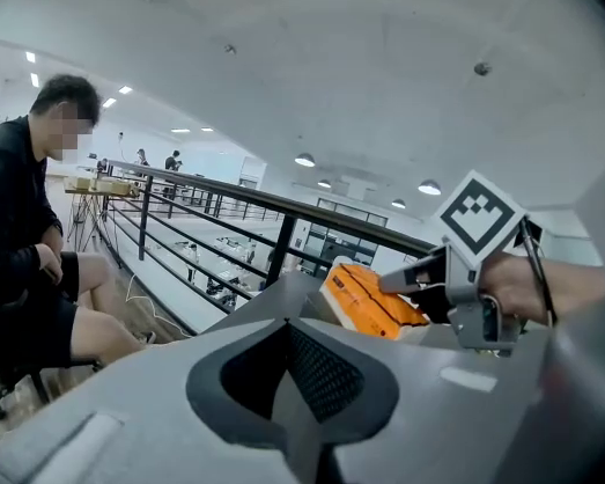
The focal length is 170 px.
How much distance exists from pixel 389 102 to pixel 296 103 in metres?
1.85

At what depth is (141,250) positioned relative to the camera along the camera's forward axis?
51.15 inches

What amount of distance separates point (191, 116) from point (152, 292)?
320.8 cm

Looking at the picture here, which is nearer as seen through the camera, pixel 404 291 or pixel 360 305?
pixel 404 291

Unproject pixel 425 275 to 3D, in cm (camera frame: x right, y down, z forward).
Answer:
(14.0, 3.8, 17.9)

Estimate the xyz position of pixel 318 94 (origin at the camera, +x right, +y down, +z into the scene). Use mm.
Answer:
(358, -2816, 2745)

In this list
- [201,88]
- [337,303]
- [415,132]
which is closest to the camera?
[337,303]

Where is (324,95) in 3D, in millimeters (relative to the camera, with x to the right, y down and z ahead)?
(468, -2789, 2748)

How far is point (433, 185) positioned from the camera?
3.28 metres

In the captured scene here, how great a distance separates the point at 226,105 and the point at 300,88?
4.807ft

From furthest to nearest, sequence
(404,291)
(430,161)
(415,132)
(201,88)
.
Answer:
(430,161) > (415,132) > (201,88) > (404,291)

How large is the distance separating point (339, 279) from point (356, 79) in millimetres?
3449

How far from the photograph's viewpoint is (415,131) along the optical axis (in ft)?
9.38

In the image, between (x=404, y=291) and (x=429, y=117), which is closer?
(x=404, y=291)

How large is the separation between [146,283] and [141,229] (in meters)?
0.50

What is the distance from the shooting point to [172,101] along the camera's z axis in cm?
195.9

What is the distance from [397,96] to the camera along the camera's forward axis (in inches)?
89.65

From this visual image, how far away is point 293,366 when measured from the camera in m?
0.10

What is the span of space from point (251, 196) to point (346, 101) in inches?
129.65

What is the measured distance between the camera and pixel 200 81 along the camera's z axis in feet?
6.29

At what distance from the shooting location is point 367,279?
264 mm

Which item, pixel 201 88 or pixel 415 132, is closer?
pixel 201 88

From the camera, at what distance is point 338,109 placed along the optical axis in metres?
3.03
